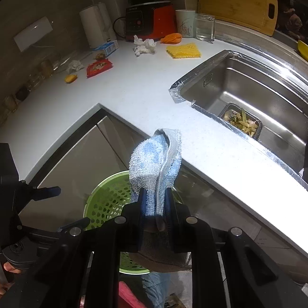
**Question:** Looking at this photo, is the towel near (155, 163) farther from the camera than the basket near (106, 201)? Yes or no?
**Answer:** no

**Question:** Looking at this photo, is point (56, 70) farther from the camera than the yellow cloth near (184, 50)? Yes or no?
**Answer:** yes

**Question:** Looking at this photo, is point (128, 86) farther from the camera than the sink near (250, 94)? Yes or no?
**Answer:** no

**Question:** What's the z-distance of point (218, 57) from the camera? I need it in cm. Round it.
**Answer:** 35 centimetres

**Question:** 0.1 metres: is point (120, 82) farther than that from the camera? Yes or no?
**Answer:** yes

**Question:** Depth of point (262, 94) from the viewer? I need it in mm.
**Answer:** 407 millimetres

